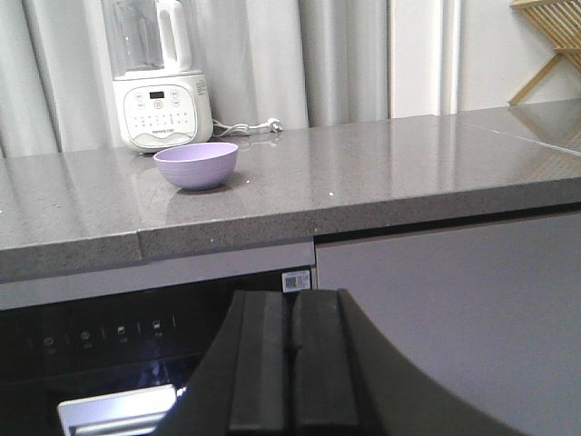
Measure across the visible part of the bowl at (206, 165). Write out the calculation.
Real size ≈ 11.7 cm
Edges: (158, 168), (235, 164)
Size in the image = √((235 - 158)² + (168 - 164)²) = 77 px
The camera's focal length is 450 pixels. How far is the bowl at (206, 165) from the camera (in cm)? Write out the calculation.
Depth = focal length · real size / size in the image = 450 · 11.7 / 77 = 68.4 cm
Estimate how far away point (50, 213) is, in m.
0.664
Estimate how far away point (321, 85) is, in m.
1.189
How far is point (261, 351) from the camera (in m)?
0.089
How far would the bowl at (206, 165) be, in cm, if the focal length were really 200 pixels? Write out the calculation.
Depth = focal length · real size / size in the image = 200 · 11.7 / 77 = 30.4 cm
